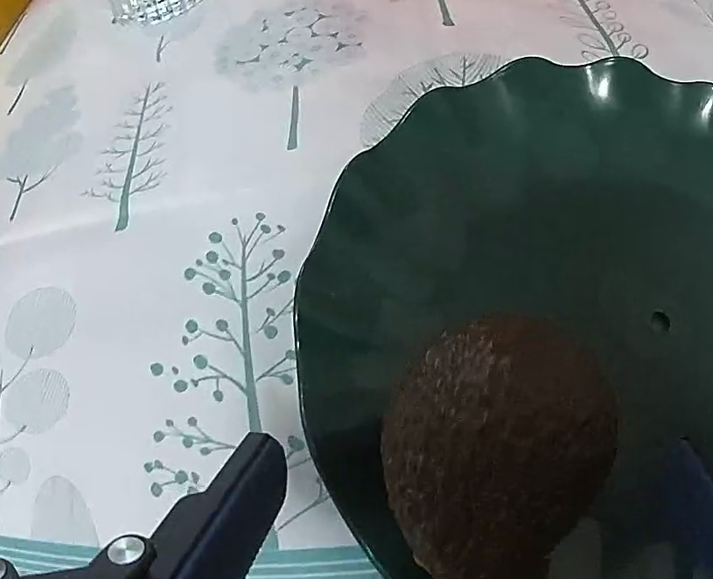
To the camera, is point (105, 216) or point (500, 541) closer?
point (500, 541)

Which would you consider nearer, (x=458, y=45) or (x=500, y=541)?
(x=500, y=541)

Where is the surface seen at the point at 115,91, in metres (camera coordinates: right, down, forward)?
(-0.143, -0.111, 0.273)

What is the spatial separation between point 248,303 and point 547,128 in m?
0.138

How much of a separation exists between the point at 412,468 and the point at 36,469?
0.528 ft

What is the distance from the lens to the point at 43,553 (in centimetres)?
16.7

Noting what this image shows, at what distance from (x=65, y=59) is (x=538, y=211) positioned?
1.042ft

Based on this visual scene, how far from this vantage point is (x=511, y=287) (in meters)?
0.183

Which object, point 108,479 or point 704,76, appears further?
point 704,76

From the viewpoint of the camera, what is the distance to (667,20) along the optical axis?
0.840 ft

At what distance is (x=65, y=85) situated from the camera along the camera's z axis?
0.941 feet

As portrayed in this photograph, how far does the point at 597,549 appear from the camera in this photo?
0.138m

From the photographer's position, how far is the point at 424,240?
187 millimetres

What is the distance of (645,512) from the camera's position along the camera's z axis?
0.143m

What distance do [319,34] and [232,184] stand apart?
105 millimetres

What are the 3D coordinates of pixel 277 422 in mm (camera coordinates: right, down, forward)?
(-28, 45, 180)

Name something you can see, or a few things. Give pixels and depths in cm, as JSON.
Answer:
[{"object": "white tree-print tablecloth", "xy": [64, 195], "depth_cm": 24.3}]

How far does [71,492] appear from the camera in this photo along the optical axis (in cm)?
17.7
